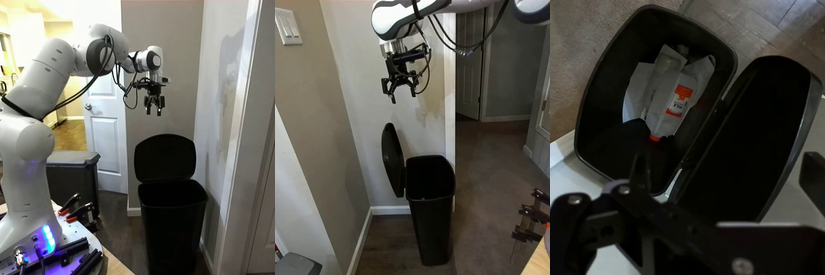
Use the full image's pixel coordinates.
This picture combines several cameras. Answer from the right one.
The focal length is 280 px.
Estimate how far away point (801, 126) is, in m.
0.335
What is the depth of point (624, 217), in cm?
10.9
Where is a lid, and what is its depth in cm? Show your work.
Position in the image: (746, 141)
Endpoints: (715, 221), (794, 60)
Size in pixels = √((794 − 715)² + (221 − 60)²) = 179 px
True size ≈ 28.7 cm
Distance = focal length × true size ÷ size in pixels = 280 × 28.7 ÷ 179 = 44.9 cm
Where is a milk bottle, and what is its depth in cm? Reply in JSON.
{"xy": [673, 103], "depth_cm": 90.5}
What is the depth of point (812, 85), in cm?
33.9
